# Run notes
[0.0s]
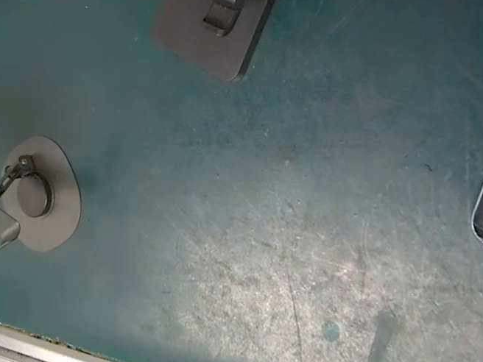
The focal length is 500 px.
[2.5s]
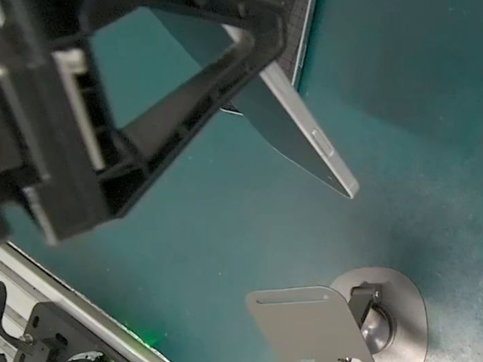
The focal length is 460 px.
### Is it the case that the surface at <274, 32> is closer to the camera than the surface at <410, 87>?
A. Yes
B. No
A. Yes

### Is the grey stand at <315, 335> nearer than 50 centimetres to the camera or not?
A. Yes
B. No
A. Yes

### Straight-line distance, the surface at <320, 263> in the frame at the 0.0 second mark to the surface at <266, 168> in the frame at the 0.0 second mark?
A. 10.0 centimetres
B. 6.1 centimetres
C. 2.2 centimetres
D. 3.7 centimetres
B. 6.1 centimetres

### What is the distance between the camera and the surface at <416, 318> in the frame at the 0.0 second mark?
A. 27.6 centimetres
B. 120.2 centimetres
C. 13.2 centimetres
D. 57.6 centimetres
A. 27.6 centimetres

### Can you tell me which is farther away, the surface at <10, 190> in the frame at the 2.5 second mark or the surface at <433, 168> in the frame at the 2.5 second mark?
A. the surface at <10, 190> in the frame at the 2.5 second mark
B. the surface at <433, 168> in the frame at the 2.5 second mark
B. the surface at <433, 168> in the frame at the 2.5 second mark

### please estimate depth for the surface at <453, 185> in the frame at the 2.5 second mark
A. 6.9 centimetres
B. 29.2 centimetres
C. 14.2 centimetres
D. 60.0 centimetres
B. 29.2 centimetres

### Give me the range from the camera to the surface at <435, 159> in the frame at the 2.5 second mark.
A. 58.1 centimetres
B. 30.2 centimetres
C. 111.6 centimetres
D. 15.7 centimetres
B. 30.2 centimetres

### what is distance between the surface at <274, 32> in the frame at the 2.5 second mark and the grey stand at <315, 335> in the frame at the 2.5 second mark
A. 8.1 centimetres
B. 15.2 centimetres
B. 15.2 centimetres

